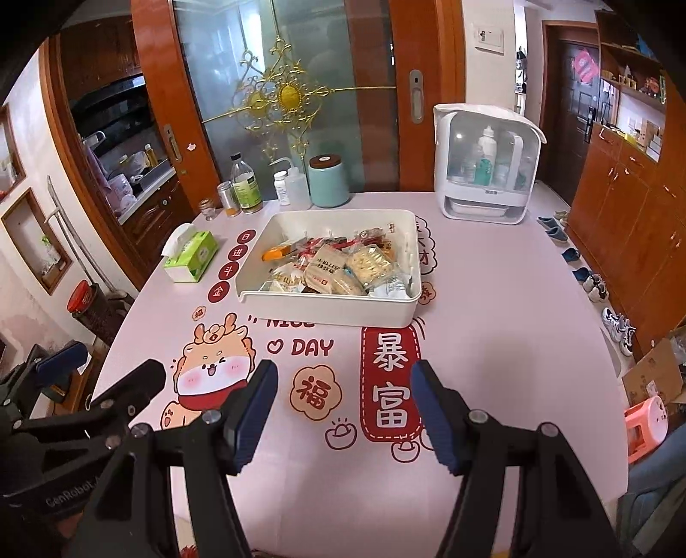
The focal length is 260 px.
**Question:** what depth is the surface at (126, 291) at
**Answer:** 122.6 cm.

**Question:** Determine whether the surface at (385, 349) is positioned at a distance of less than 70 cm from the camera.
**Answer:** Yes.

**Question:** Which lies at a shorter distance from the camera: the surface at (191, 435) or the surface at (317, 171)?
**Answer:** The surface at (191, 435).

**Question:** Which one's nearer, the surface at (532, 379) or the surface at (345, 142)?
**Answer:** The surface at (532, 379).

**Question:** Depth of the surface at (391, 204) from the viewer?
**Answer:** 70.0 cm.

